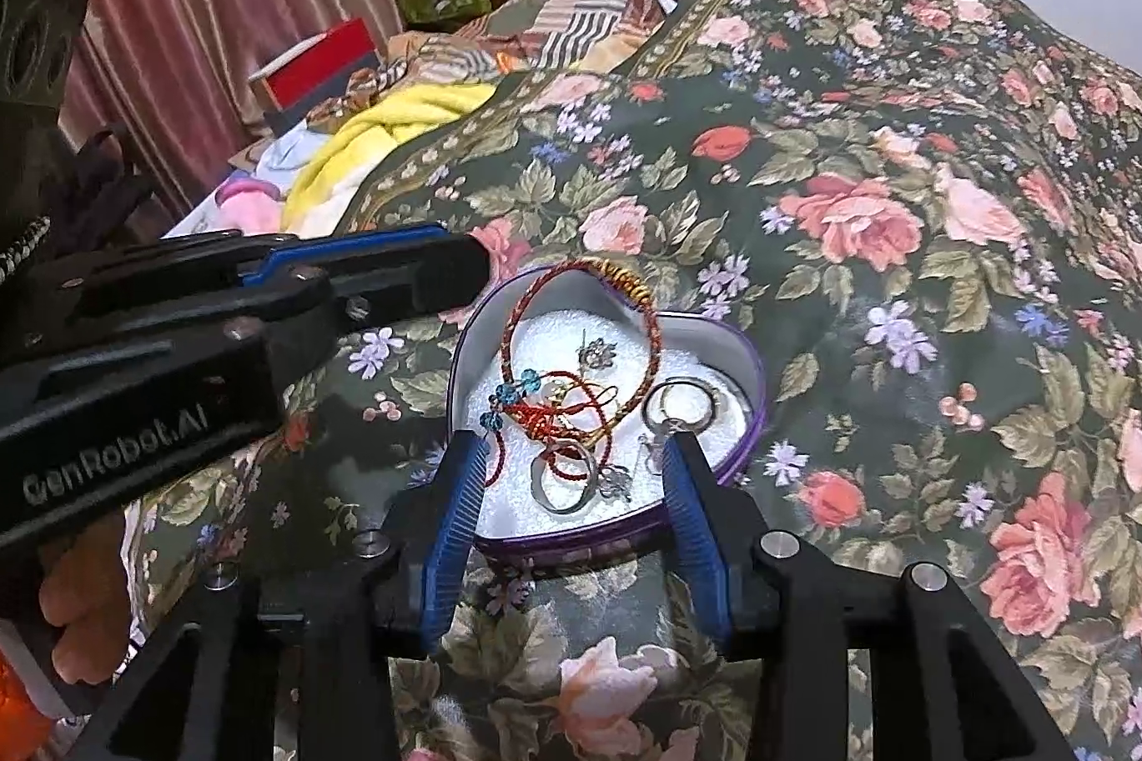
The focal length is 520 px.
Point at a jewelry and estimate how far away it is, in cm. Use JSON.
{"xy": [567, 448], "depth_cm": 15.2}
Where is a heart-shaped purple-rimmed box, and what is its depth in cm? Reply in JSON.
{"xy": [720, 347], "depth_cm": 15.6}
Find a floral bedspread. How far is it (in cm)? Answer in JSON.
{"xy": [855, 159], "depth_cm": 20.8}
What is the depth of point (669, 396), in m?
0.15
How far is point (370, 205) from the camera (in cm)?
28.8
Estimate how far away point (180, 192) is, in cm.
127.7
